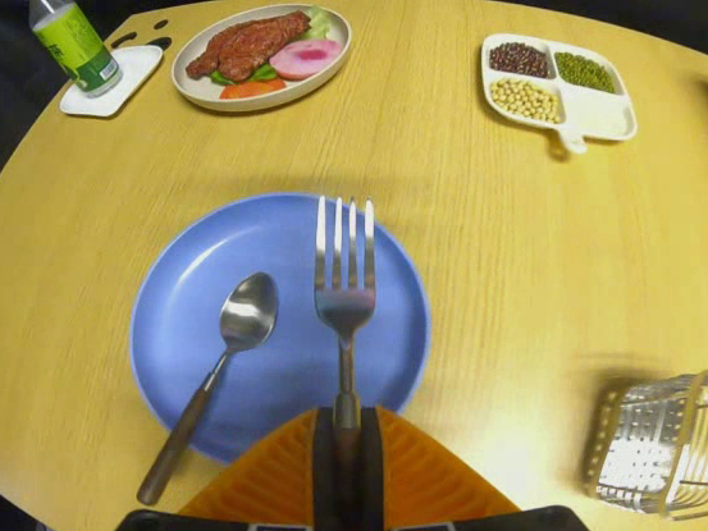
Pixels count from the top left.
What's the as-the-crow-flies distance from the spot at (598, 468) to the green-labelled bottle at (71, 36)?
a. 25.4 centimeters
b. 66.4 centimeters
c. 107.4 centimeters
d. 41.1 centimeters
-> b
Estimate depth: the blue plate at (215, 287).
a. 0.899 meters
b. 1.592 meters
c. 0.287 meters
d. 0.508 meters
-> c
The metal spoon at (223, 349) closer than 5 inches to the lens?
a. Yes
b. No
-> b
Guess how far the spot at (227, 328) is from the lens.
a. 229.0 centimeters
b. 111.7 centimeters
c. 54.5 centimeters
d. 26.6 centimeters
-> d
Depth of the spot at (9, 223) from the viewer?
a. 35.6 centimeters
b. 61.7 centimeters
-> a
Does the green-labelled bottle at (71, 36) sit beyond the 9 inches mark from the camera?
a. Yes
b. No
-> a
